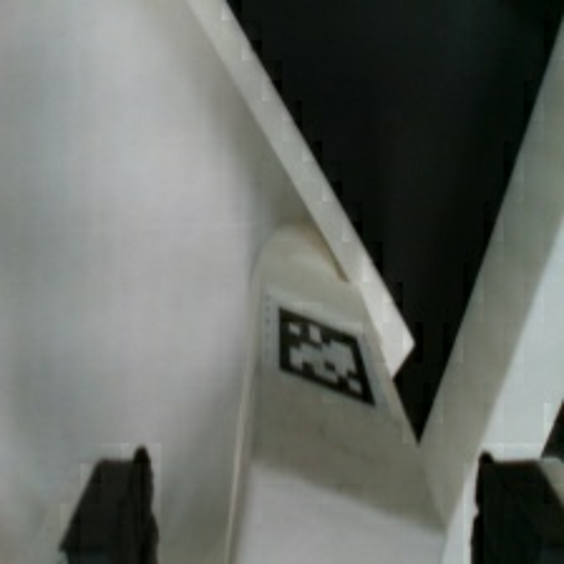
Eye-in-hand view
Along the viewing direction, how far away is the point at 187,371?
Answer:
15.1 cm
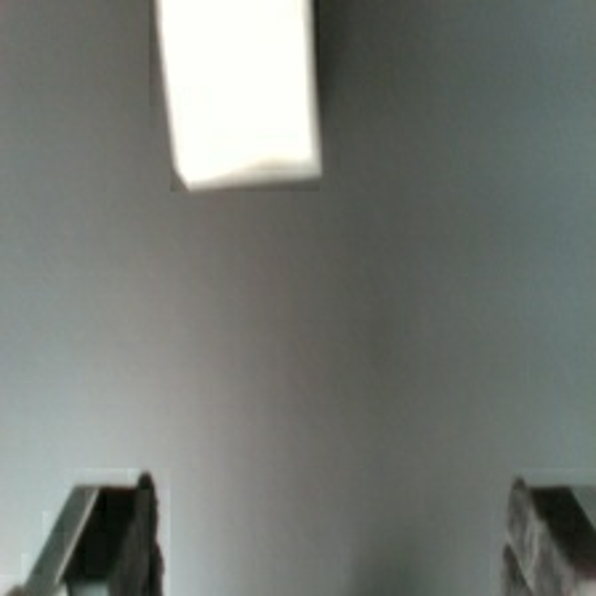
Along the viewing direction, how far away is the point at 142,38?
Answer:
12.2 cm
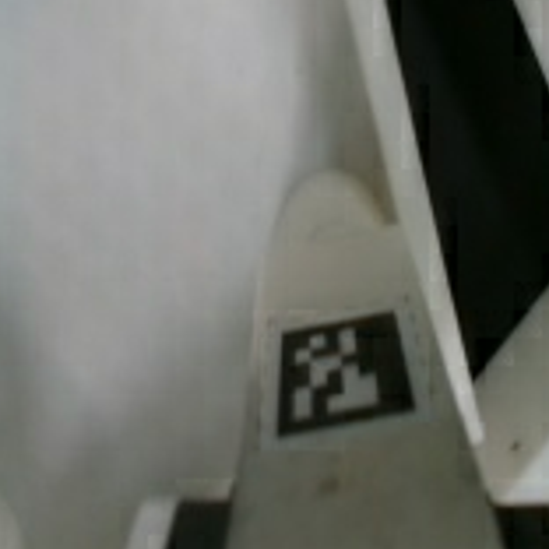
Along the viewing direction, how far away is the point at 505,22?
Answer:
13.2 cm
